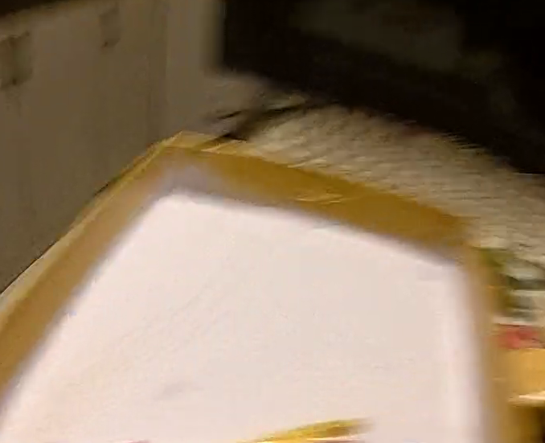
### the spot at <180, 363> or the spot at <477, 279> nearer to camera
spot at <180, 363>

### Depth of the spot at <377, 341> from the viewer? In cm, please. Roughly is fine. Just the number.
27

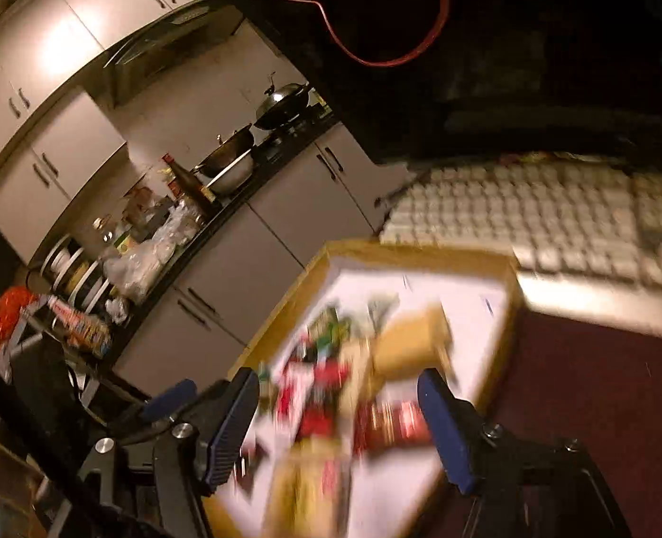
### the spot at <476, 190> or the spot at <473, 308> nearer to camera
spot at <473, 308>

### Depth of the spot at <330, 264> from the viewer? In cm, please. Roughly is fine. Just the number.
37

